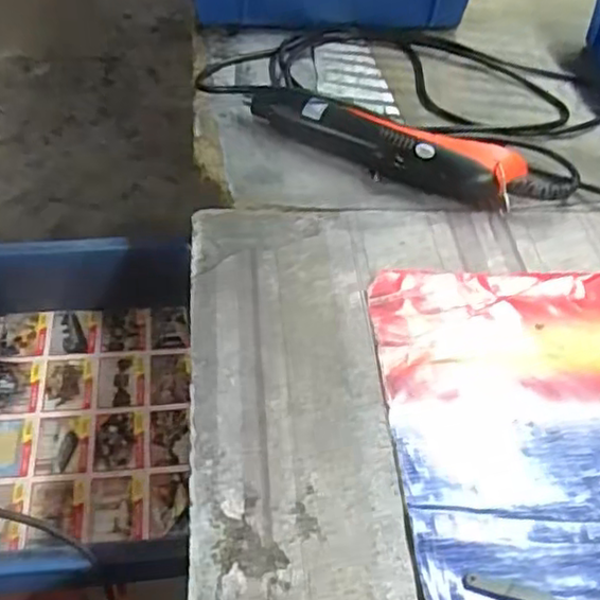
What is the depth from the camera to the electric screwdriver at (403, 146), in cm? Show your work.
Edges: (249, 101), (526, 182)
Physical size across the line of sight ≈ 21.1 cm
Size in the image = √((526 − 249)² + (182 − 101)²) = 289 px
Focal length ≈ 710 px
Depth = focal length × physical size / size in the image = 710 × 21.1 / 289 = 51.8 cm
